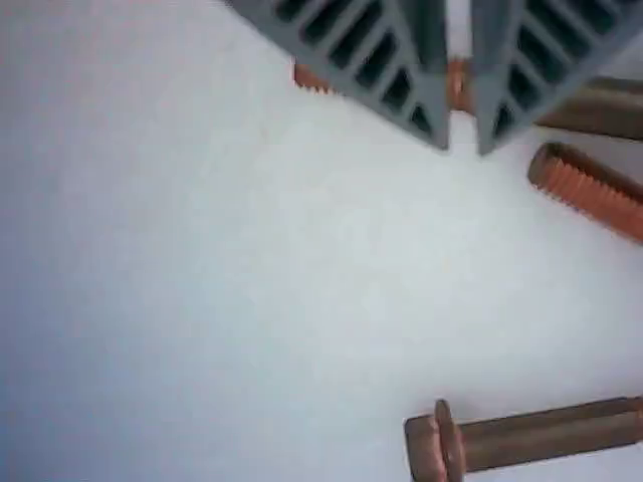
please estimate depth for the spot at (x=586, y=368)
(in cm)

17.4

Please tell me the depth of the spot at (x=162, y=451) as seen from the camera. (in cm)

16.5

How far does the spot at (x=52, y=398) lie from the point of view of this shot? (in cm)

17.5

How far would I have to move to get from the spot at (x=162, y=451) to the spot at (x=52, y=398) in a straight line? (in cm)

4.9

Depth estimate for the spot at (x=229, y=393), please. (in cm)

17.3

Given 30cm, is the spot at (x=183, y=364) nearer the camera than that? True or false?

true

